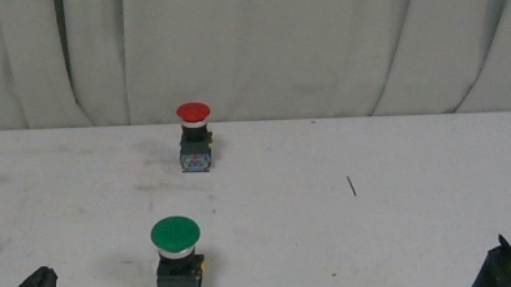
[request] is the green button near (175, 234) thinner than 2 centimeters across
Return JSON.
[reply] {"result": false}
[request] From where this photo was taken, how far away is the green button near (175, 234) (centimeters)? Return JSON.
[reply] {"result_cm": 40.1}
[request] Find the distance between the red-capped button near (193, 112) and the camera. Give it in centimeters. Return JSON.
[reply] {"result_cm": 58.0}
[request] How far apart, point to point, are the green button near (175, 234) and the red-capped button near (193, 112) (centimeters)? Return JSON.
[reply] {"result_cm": 20.9}
